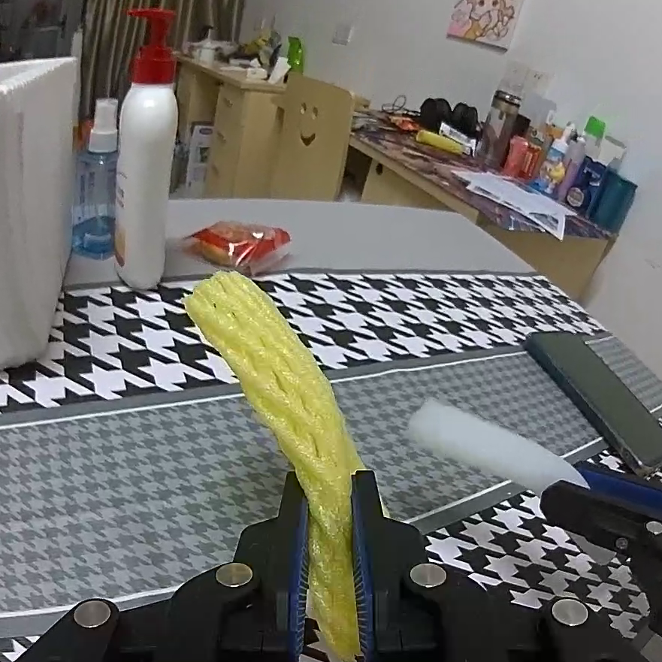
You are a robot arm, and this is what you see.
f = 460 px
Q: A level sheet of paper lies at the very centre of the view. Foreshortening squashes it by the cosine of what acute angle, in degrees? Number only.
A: 56
